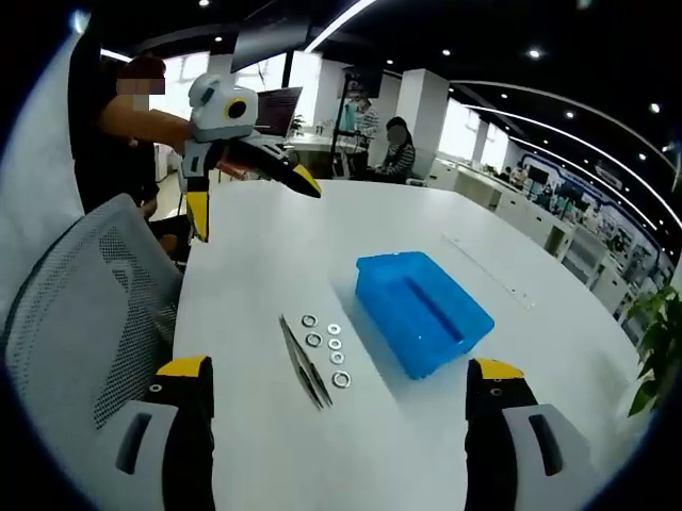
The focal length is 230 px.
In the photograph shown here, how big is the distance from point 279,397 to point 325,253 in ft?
0.843

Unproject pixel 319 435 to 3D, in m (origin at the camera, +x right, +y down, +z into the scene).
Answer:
(-0.020, 0.151, 0.150)

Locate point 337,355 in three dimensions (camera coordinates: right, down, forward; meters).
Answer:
(-0.005, 0.102, 0.227)

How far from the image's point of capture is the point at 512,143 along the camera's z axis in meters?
4.435

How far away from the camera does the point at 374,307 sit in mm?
270

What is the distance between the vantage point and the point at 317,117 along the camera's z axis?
3723 mm

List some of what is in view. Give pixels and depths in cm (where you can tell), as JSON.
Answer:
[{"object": "mesh chair", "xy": [81, 308]}, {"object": "blue container", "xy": [423, 308], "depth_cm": 30.7}]

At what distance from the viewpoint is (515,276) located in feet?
1.445

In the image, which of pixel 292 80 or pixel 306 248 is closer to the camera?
pixel 306 248

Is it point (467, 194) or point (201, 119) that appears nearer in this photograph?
point (201, 119)

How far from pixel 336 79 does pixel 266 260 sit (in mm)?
4676

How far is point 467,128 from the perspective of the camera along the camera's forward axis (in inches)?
169.83

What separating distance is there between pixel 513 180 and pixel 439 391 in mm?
5679

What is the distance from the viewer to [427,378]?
21.3 centimetres

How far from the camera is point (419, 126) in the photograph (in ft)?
11.602

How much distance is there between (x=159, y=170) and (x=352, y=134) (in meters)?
3.396

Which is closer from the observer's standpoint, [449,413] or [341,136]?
[449,413]

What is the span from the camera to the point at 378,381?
0.676ft
